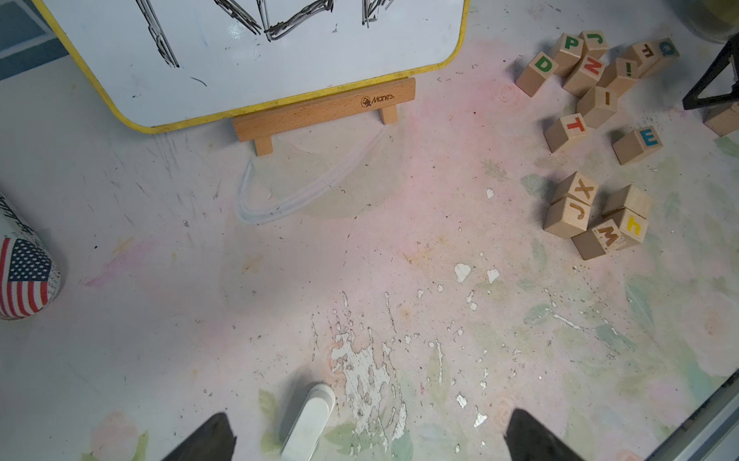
(1) What's the depth to point (285, 400) (centimetres)?
Solution: about 26.0cm
(2) What's the depth to point (421, 458) (centimetres)?
Solution: about 25.3cm
(3) What's the depth to point (211, 394) (centimetres)?
Solution: about 25.8cm
(4) What's the depth to point (577, 407) (centimetres)?
Solution: about 27.8cm
(5) What's the depth to point (670, 439) (centimetres)?
Solution: about 27.8cm
(6) What's the depth to point (396, 216) (centimetres)?
Solution: about 32.4cm
(7) Camera distance of point (431, 288) (centimetres)?
Solution: about 30.3cm
